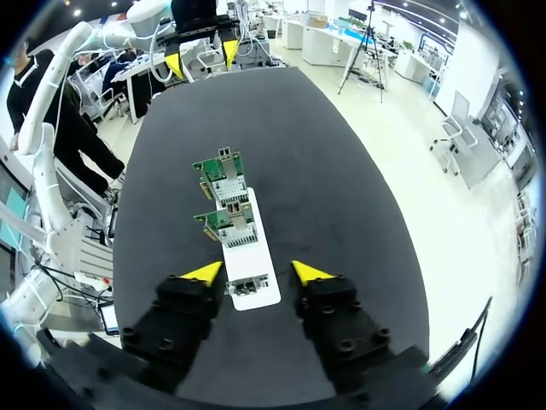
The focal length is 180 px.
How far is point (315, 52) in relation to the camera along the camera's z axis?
2187 mm

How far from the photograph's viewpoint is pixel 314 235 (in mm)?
317

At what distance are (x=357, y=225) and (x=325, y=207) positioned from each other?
0.251 feet

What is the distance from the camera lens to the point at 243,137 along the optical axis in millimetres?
443

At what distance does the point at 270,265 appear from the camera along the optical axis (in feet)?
0.963

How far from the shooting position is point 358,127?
61.02 inches

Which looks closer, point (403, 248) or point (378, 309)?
point (378, 309)

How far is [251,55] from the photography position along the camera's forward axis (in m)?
1.885

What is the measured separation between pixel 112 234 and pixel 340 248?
43.38 inches

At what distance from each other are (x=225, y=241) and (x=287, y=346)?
0.212 meters

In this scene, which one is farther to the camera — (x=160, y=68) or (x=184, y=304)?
(x=160, y=68)

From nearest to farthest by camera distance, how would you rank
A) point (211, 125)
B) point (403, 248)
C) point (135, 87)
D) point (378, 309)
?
point (378, 309) → point (403, 248) → point (211, 125) → point (135, 87)

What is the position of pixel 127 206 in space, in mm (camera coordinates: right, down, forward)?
(-346, 19, 368)

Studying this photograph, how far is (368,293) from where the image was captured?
0.838ft

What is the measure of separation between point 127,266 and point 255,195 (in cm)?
33.3

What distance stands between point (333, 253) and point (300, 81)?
630 millimetres

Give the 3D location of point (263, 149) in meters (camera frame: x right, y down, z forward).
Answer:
(0.001, -0.119, 0.421)

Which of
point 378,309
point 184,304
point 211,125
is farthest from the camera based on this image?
point 211,125

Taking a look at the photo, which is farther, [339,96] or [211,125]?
[339,96]

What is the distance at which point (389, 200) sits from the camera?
13.27 inches

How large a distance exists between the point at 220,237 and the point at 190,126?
398 mm

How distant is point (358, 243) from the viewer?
0.302 meters

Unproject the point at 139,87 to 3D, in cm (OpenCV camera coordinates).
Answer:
(-155.8, -141.1, 155.3)
